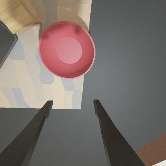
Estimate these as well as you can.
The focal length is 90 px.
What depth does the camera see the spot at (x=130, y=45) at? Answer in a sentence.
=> Its depth is about 21.0 cm.
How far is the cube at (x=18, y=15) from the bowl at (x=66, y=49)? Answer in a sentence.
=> It comes to 9.6 cm.
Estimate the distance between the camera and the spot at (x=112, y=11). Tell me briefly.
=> Roughly 17.4 cm from the viewpoint.
